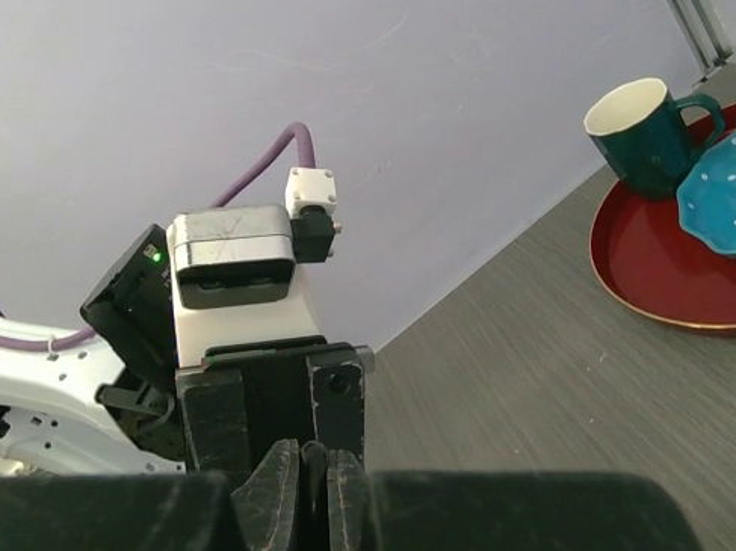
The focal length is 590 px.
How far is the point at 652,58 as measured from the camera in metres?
0.659

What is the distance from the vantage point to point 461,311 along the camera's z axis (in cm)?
59.8

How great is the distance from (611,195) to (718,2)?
10.27 inches

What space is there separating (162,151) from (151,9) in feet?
0.442

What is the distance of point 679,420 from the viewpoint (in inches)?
16.83

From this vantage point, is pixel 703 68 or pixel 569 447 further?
pixel 703 68

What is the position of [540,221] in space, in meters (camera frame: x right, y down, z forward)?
(0.171, -0.055, 0.599)

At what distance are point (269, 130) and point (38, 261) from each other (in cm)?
28.3

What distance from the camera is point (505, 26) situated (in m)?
0.603

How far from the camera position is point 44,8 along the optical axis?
490 millimetres

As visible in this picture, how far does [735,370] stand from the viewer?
42.2 centimetres

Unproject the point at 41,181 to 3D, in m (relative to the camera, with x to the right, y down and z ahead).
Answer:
(-0.325, -0.093, 0.561)

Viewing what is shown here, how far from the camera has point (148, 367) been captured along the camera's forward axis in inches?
10.89

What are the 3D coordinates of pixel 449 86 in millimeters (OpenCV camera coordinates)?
(85, -199, 619)

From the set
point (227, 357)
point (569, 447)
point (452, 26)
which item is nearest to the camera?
point (227, 357)

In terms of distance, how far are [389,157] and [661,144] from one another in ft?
0.856

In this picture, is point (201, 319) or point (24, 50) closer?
point (201, 319)

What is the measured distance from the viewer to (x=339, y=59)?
1.883 ft

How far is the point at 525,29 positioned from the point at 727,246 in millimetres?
298

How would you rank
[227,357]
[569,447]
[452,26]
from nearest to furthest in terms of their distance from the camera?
1. [227,357]
2. [569,447]
3. [452,26]

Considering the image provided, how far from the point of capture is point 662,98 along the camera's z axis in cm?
49.7

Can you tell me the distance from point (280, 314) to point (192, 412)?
49 millimetres

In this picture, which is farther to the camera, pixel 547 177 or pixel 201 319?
pixel 547 177
